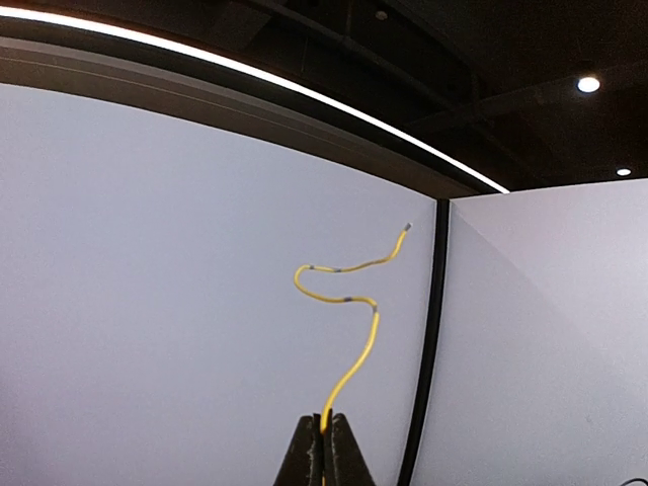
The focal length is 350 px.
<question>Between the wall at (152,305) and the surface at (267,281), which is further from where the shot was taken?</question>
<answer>surface at (267,281)</answer>
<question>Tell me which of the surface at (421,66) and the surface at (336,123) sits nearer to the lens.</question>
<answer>surface at (421,66)</answer>
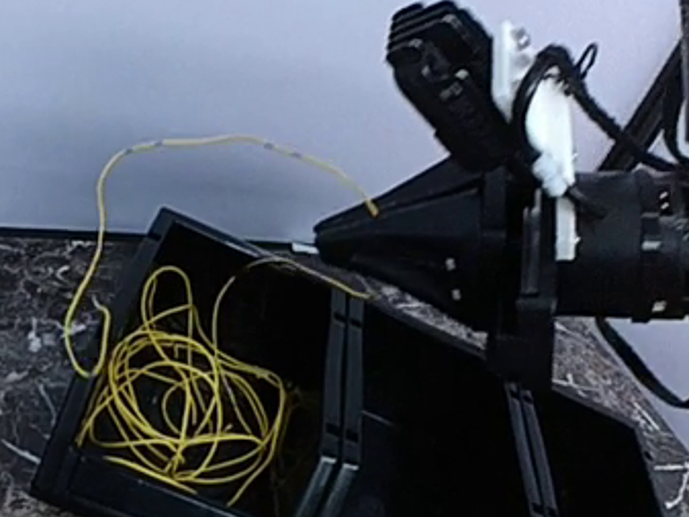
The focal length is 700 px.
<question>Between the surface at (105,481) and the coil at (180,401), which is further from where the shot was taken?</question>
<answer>coil at (180,401)</answer>
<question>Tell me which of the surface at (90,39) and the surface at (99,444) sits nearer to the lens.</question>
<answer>surface at (99,444)</answer>
